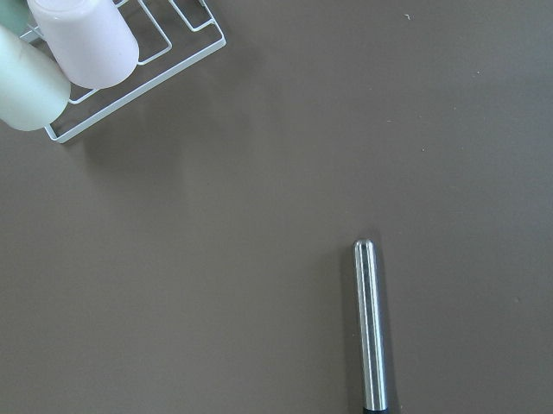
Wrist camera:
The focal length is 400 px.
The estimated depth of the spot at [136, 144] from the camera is 46 cm.
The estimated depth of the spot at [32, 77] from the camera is 35 cm.
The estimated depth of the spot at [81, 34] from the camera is 33 cm.
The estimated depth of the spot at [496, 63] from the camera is 45 cm.
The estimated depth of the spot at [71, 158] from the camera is 47 cm.
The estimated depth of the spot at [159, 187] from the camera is 46 cm.
